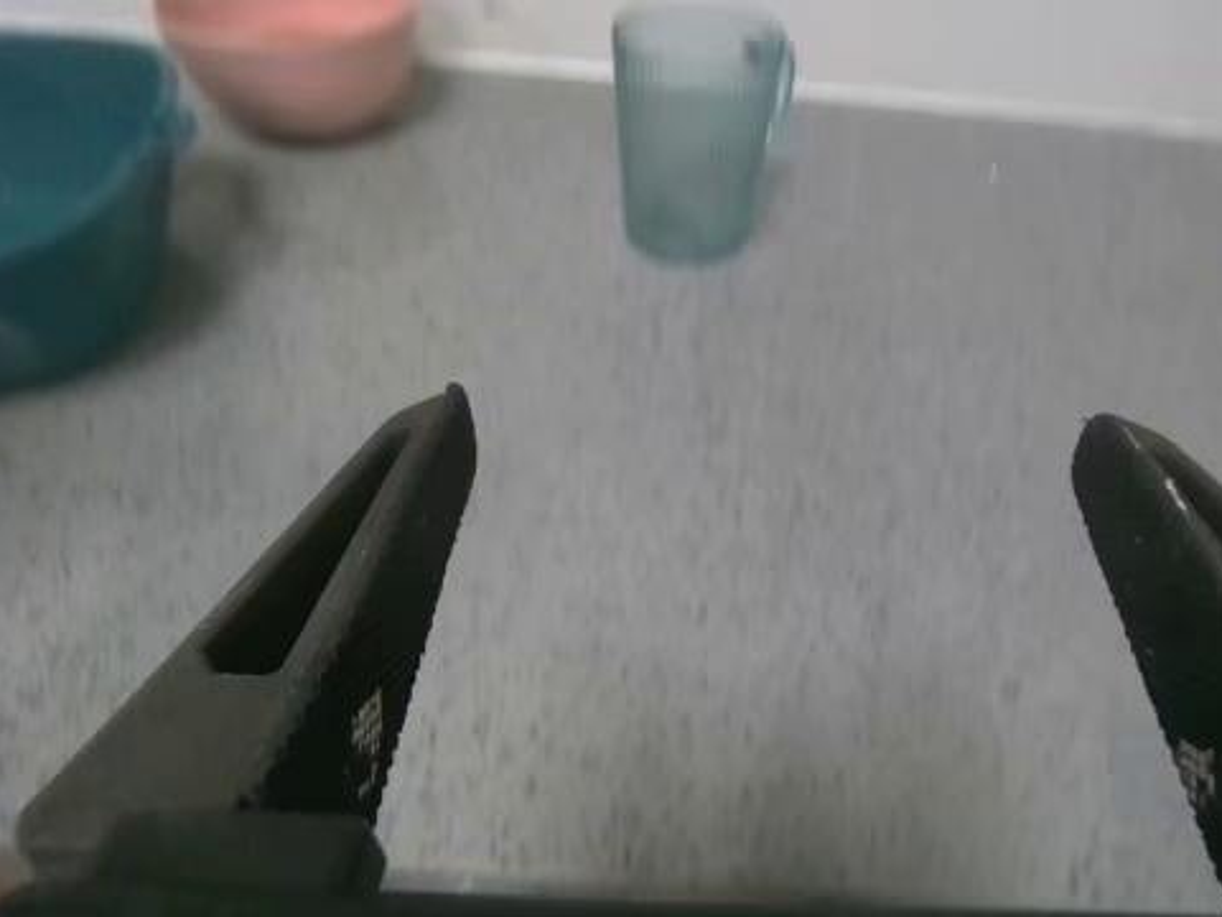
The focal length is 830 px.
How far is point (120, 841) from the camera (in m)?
0.061
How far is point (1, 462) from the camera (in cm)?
32.3
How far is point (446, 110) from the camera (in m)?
0.560
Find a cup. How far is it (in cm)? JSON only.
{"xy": [696, 128], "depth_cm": 39.2}
